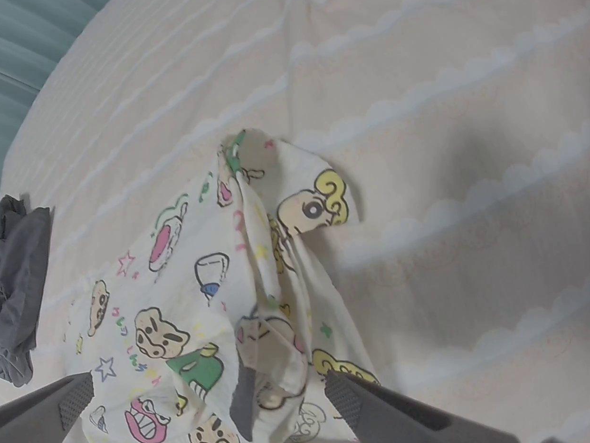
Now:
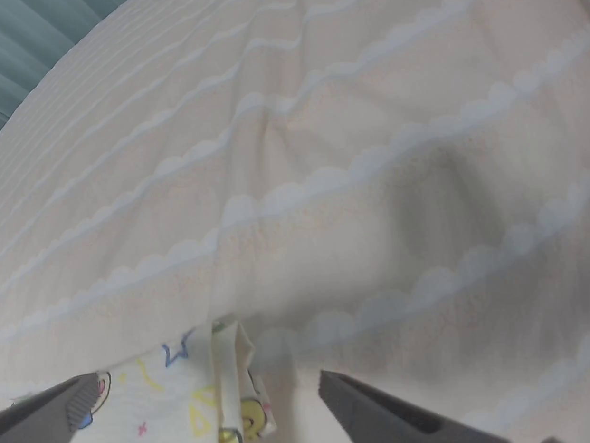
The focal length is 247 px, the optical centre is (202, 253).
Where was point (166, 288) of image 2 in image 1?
[249, 120]
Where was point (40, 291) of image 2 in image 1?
[115, 180]
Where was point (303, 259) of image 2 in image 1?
[355, 74]
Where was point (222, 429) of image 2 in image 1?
moved
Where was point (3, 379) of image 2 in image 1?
[71, 280]
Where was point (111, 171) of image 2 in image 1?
[179, 69]
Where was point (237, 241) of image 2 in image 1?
[304, 73]
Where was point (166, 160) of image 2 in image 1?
[232, 46]
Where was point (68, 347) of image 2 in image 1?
[151, 206]
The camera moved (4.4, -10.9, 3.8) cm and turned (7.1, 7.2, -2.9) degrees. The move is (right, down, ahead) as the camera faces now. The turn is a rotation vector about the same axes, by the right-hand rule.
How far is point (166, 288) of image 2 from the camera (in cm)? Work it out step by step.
Match in image 1: (249, 120)
Lens distortion: too large to triangulate
Depth ≈ 16.8 cm
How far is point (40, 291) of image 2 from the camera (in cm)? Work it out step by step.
Match in image 1: (115, 180)
Lens distortion: too large to triangulate
Depth ≈ 25.6 cm
